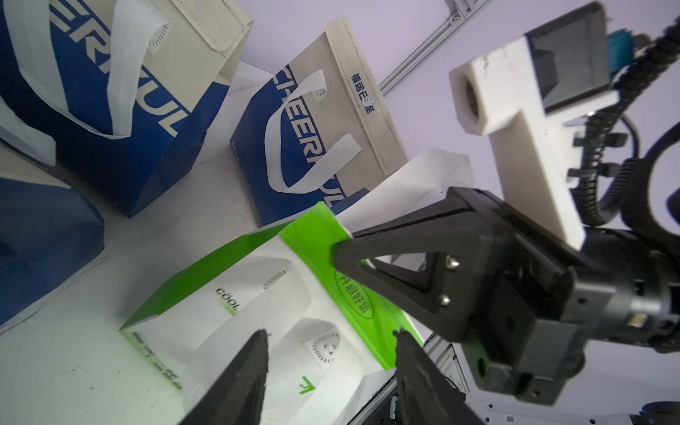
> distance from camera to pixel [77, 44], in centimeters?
about 18.3 cm
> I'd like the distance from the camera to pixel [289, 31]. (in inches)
about 21.3 in
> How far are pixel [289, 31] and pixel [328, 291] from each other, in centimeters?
about 58.4 cm
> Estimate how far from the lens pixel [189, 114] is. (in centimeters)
about 20.5 cm
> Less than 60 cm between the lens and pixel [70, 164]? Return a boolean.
true
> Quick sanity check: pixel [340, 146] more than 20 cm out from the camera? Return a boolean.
true
